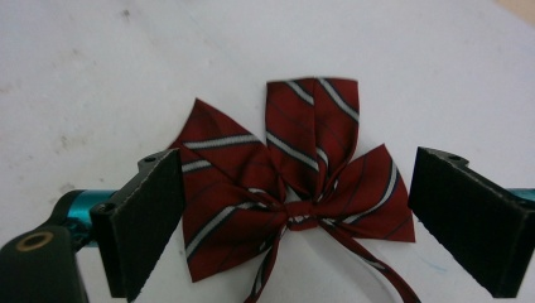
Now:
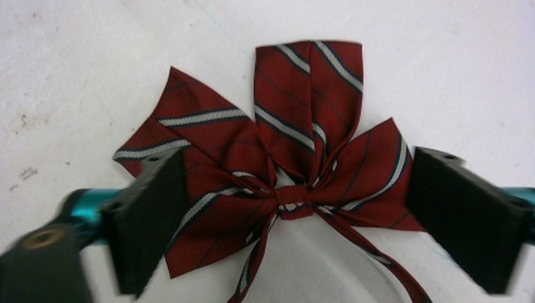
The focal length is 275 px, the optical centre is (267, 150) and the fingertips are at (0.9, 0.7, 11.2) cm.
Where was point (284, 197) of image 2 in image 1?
[293, 210]
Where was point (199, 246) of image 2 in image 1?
[218, 254]
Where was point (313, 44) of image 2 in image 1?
[316, 81]
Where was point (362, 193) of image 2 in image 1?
[360, 208]
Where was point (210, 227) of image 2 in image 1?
[228, 237]
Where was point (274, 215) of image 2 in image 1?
[284, 226]
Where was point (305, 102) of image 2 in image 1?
[310, 130]
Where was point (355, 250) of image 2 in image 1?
[353, 259]
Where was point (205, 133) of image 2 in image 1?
[223, 155]
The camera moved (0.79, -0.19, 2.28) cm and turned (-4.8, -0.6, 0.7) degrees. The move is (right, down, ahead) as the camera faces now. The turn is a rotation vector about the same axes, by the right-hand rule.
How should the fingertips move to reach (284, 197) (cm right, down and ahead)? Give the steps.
In image 1: (293, 210)
Lens distortion: small
With the camera's turn undone = (293, 210) rotated by (4.8, 0.6, -0.7) degrees = (296, 186)
Shift in x = 296 - 284 = 12 px
Pixels from centre = 296 - 267 = 29 px
Depth = (focal length * move right - pixels from centre * move ahead) / shift = (275 * 0.79 - 29 * 2.28) / 12 = (217.25 - 66.12) / 12 = 151.13 / 12 = 12.6 cm
Right of the camera = (x - centre x) * depth / focal length = (284 - 267) * 12.6 / 275 = 0.8 cm
Down from the camera = (y - centre y) * depth / focal length = (197 - 150) * 12.6 / 275 = 2.2 cm
Offset = (right, down, depth) - fingertips = (0.8, 2.2, 12.6) - (0.9, 0.7, 11.2) = (-0.1, 1.5, 1.4) cm
Would closing now pinch that exact spot? no
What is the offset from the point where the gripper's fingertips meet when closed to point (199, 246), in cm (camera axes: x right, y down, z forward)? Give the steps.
In image 1: (218, 254)
Lens distortion: small
With the camera's turn undone = (218, 254) rotated by (4.8, 0.6, -0.7) degrees = (223, 229)
Shift in x = 223 - 199 = 24 px
Pixels from centre = 223 - 267 = -44 px
Depth = (focal length * move right - pixels from centre * move ahead) / shift = (275 * 0.79 - (-44) * 2.28) / 24 = (217.25 - (-100.32)) / 24 = 317.57 / 24 = 13.2 cm
Right of the camera = (x - centre x) * depth / focal length = (199 - 267) * 13.2 / 275 = -3.3 cm
Down from the camera = (y - centre y) * depth / focal length = (246 - 150) * 13.2 / 275 = 4.6 cm
Offset = (right, down, depth) - fingertips = (-3.3, 4.6, 13.2) - (0.9, 0.7, 11.2) = (-4.2, 3.9, 2.0) cm
Would closing now pinch that exact spot? no
